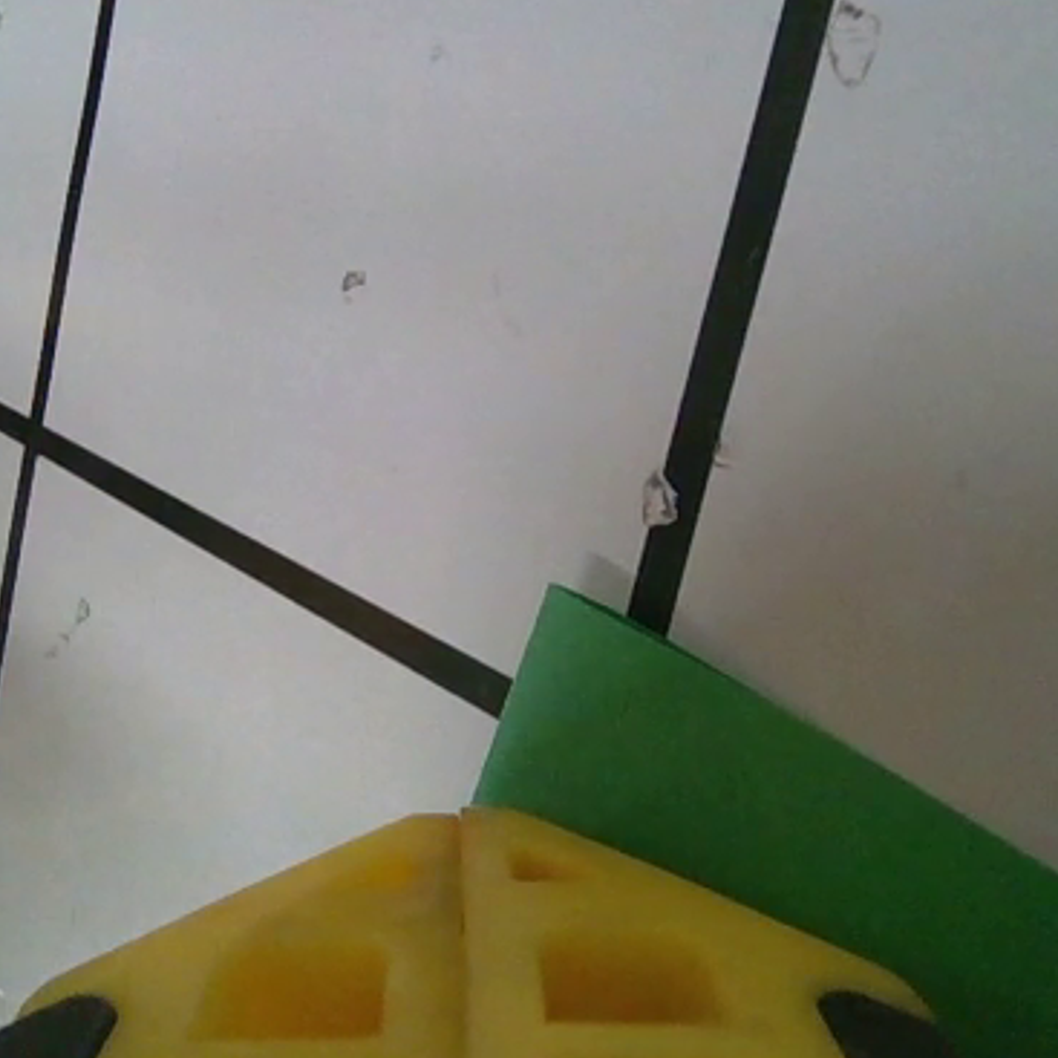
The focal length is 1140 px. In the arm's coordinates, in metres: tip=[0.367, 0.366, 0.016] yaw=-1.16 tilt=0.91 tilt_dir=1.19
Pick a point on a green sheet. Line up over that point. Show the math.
Green sheet: pixel (629, 745)
Where the gripper would land: (506, 863)
Offset right in the picture ≈ 0.016 m
Offset up in the picture ≈ 0.011 m
Picture right, in the arm's axes = (cos(yaw), sin(yaw)) = (cos(-1.16), sin(-1.16)) = (0.399, -0.917)
Picture up, in the arm's axes = (-sin(yaw), cos(yaw)) = (0.917, 0.399)
Move = offset right · picture right + offset up · picture up = 0.016 · (0.399, -0.917) + 0.011 · (0.917, 0.399) = (0.016, -0.010) m
Goal = tip + move = (0.367, 0.366) + (0.016, -0.010) = (0.383, 0.356) m
Distance to move = √(0.016² + (-0.010)²) = 0.019 m
Lined up already (within 0.02 m)? 0.019 < 0.02, so yes
